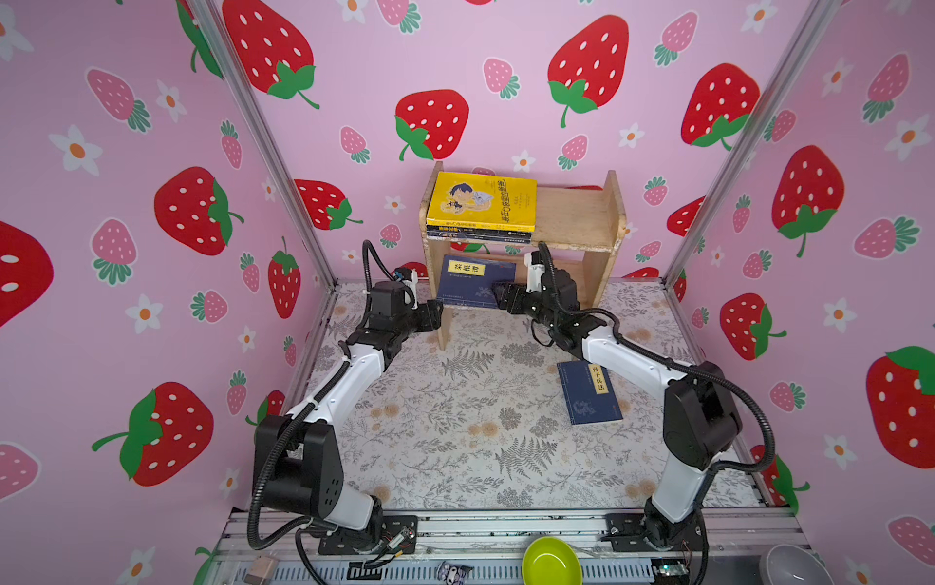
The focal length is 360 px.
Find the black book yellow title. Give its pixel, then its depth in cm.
(483, 235), 70.8 cm
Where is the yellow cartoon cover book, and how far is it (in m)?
(472, 201), 0.722 m
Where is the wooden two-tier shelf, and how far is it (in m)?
(586, 220), 0.752 m
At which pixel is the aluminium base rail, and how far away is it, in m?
(611, 548), 0.740 m
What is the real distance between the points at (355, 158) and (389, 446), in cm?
75.4
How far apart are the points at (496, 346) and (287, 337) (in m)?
0.605
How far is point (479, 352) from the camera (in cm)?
105.5
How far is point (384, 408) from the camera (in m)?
0.944
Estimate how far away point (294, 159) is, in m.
0.945
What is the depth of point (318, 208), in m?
1.059
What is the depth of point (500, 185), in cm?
75.1
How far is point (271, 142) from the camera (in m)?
0.883
